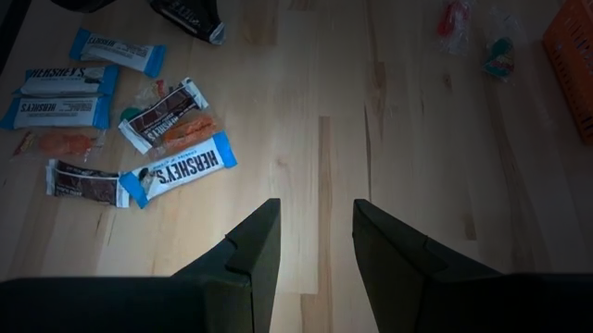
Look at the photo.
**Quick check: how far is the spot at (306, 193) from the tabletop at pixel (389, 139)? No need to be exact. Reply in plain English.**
The distance is about 0.09 metres.

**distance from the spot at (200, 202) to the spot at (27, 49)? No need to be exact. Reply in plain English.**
My estimate is 0.25 metres.

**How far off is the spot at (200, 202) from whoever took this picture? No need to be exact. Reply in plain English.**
Around 0.26 metres.

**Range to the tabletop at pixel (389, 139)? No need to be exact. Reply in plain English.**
The camera is 0.28 metres from the tabletop at pixel (389, 139).

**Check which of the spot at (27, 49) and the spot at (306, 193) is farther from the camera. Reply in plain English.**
It would be the spot at (27, 49).

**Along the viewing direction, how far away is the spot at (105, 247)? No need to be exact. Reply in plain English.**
It's 0.25 metres away.

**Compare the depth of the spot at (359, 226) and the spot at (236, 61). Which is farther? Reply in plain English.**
the spot at (236, 61)

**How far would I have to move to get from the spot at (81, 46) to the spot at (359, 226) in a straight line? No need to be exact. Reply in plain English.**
Roughly 0.34 metres.

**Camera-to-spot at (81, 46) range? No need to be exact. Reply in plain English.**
Its depth is about 0.30 metres.

